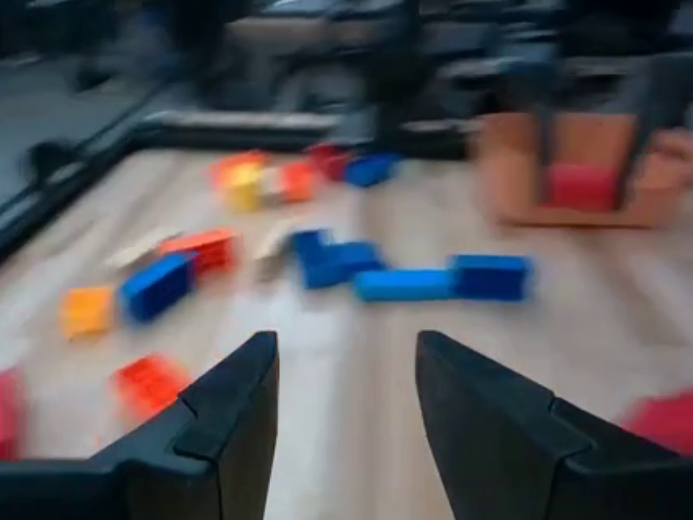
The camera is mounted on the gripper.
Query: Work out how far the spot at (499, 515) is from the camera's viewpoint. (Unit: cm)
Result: 7.3 centimeters
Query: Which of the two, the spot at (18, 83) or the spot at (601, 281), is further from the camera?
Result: The spot at (18, 83)
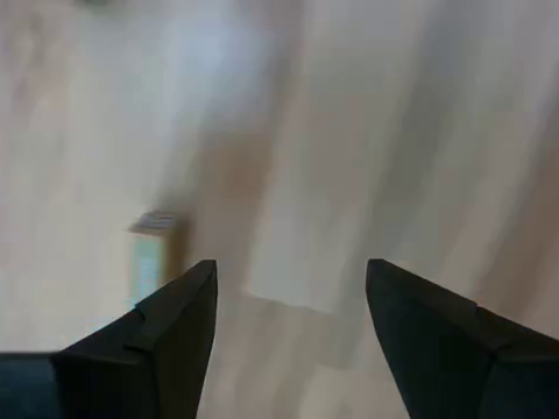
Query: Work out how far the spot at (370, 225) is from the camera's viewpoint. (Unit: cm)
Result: 16.9 centimeters
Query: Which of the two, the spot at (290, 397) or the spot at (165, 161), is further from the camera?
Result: The spot at (290, 397)
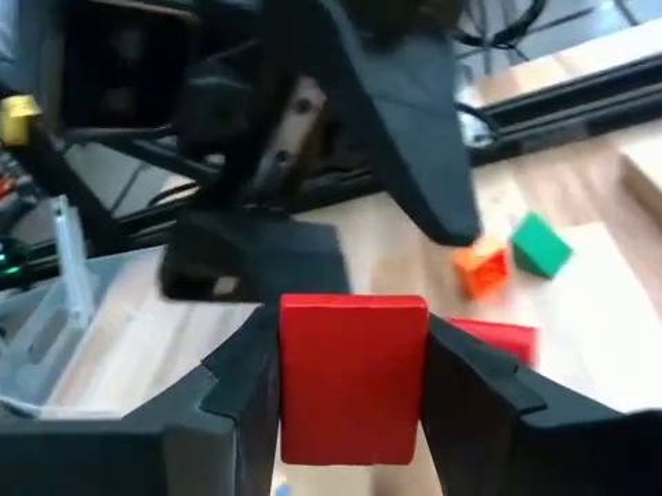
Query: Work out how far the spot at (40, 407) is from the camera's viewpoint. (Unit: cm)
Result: 40.7 centimeters
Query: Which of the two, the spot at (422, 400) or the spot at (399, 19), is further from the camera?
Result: The spot at (399, 19)
